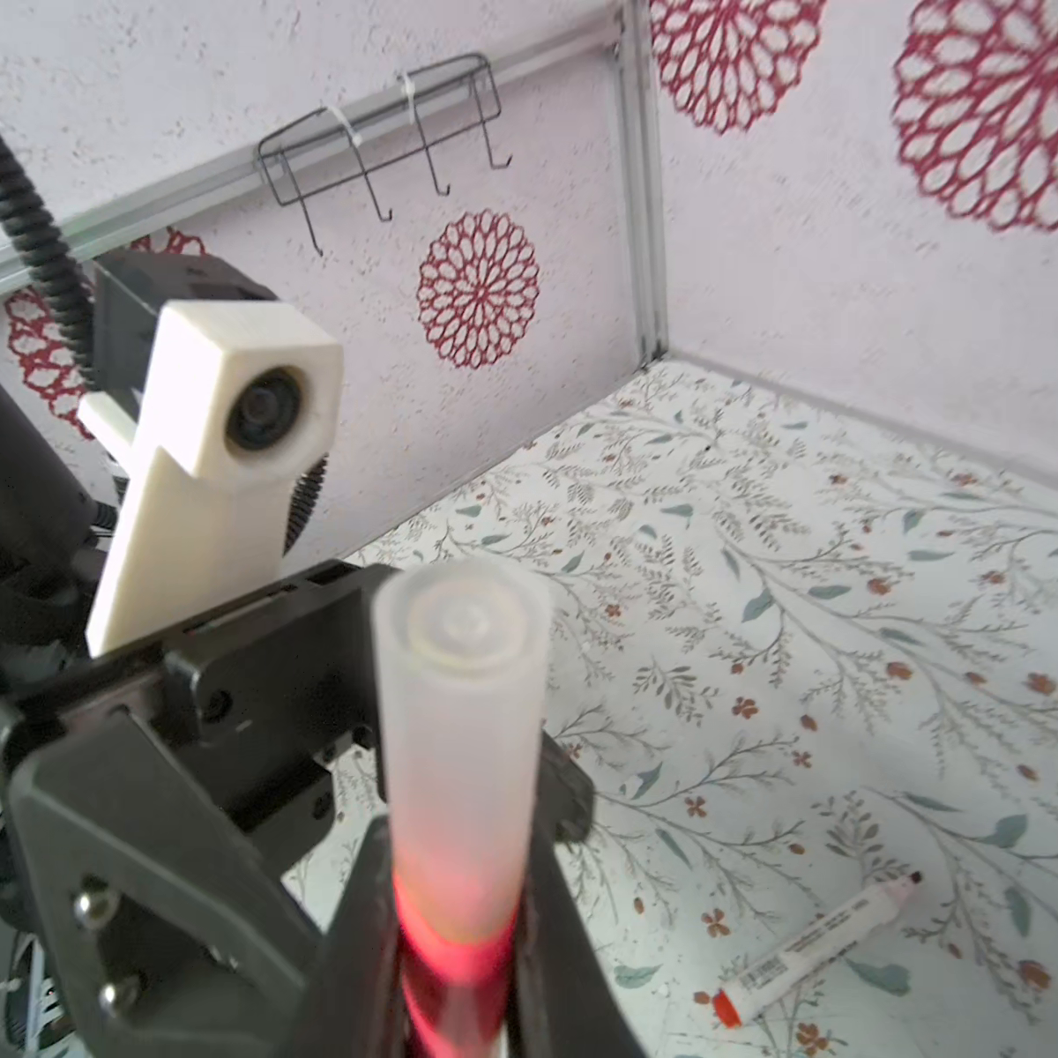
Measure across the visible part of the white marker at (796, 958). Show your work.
True size ≈ 13.1 cm
Edges: (718, 1015), (916, 872)
Size in the image = √((916 - 718)² + (1015 - 872)²) = 244 px
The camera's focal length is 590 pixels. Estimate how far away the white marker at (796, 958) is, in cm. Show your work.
Depth = focal length · true size / size in the image = 590 · 13.1 / 244 = 31.7 cm
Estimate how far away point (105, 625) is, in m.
0.14
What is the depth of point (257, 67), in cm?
51.9
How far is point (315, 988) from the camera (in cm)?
6.2
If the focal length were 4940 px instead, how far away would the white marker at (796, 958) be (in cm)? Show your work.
Depth = focal length · true size / size in the image = 4940 · 13.1 / 244 = 265.2 cm
